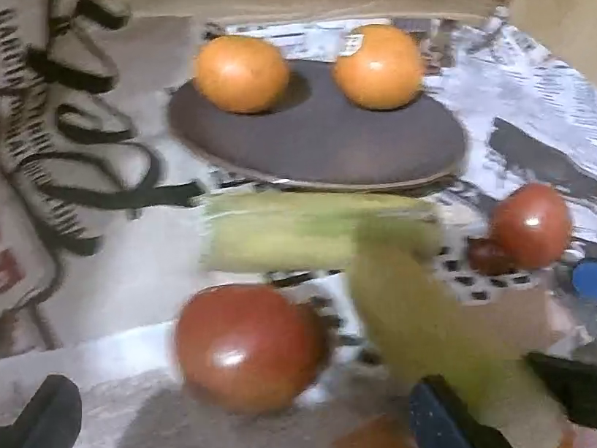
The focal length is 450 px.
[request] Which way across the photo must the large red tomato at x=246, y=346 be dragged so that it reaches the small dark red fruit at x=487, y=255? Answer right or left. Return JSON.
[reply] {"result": "right"}
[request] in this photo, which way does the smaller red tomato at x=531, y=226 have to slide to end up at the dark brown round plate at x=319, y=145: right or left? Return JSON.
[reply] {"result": "left"}
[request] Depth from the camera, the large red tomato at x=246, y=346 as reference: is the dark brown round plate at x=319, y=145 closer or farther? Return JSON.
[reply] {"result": "farther"}
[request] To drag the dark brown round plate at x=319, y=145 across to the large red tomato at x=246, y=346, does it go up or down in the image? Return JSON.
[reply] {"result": "down"}
